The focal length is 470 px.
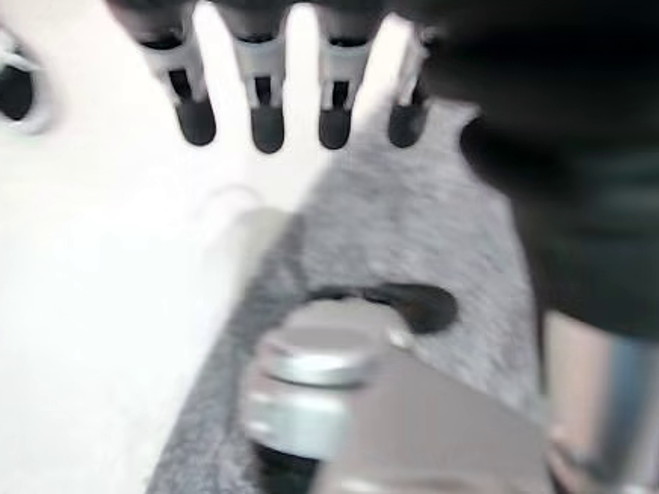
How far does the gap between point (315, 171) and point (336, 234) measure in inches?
3.75

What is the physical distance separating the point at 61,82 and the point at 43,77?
0.028 meters

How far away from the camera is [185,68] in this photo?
14.0 centimetres

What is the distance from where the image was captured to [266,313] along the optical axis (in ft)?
2.146

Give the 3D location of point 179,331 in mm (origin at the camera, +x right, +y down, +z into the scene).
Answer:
(-214, 121, 657)

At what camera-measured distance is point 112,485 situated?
0.645 meters

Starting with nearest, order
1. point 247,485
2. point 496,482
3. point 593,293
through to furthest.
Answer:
point 593,293, point 496,482, point 247,485

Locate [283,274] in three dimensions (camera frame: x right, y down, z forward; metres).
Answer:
(-0.065, 0.039, 0.657)

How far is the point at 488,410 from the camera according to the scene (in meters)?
0.169

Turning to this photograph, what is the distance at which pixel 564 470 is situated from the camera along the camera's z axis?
64 mm

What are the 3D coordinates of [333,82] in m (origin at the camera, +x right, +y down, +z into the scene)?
(0.001, -0.054, 0.157)

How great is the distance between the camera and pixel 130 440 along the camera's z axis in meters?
0.649

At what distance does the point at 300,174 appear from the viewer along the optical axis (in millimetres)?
668

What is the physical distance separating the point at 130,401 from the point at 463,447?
2.026 feet

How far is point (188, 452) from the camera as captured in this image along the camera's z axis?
2.106 feet

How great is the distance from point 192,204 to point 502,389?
49.4cm

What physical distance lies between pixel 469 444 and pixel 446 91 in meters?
0.126

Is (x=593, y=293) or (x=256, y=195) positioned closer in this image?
(x=593, y=293)

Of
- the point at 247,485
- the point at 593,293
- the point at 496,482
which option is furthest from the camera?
the point at 247,485

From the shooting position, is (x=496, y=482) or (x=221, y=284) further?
(x=221, y=284)

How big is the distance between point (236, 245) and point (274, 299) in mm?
94

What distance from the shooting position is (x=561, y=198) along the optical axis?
0.049 metres

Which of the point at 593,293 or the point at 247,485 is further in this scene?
the point at 247,485
